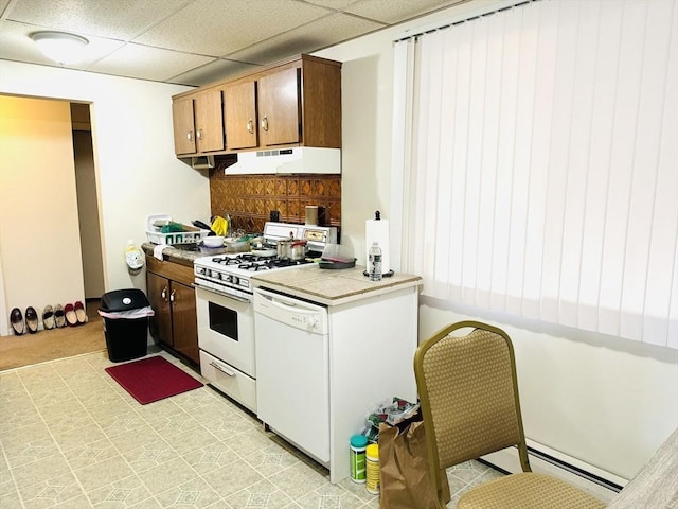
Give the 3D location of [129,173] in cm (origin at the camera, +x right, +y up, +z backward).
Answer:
(-177, 69, -410)

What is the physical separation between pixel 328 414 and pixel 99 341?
9.71 feet

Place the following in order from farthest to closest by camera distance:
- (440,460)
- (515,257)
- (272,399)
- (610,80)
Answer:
1. (272,399)
2. (515,257)
3. (610,80)
4. (440,460)

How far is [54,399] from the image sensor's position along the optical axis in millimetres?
3258

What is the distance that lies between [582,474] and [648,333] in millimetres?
761

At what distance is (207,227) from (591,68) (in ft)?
10.9

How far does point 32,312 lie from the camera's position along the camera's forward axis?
15.3 feet

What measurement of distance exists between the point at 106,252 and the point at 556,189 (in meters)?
3.51

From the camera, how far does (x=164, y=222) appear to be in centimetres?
430

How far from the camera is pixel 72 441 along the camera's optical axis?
2.74 meters

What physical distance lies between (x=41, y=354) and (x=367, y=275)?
10.1 feet

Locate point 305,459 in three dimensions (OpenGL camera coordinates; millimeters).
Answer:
(-177, -1085, -2561)

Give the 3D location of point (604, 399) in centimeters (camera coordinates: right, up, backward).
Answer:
(114, -62, -208)

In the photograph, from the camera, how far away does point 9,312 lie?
460cm

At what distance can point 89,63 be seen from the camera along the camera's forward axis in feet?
11.6

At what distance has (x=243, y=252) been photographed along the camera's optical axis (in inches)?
143

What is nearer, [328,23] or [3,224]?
[328,23]

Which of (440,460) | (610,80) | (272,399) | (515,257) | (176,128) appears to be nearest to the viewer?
(440,460)

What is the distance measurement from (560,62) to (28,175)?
466 cm

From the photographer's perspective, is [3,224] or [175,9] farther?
[3,224]

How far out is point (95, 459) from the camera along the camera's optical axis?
2.56 m

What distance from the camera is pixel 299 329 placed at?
239 centimetres

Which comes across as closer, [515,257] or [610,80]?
[610,80]
